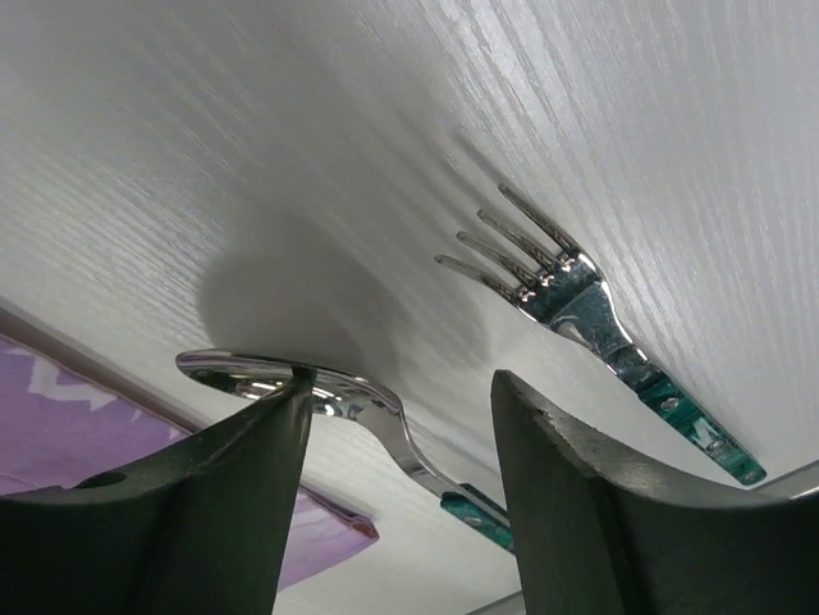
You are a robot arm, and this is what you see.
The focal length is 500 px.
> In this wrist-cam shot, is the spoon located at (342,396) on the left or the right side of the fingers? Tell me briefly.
The spoon located at (342,396) lies to the gripper's left.
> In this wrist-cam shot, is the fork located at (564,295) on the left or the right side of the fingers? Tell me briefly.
The fork located at (564,295) lies to the gripper's right.
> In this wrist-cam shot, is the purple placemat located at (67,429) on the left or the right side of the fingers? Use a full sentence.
The purple placemat located at (67,429) lies to the gripper's left.
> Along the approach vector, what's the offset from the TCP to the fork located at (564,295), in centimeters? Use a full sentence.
Projected onto the approach axis, the distance from the fingertips to the fork located at (564,295) comes to 1.4 cm.
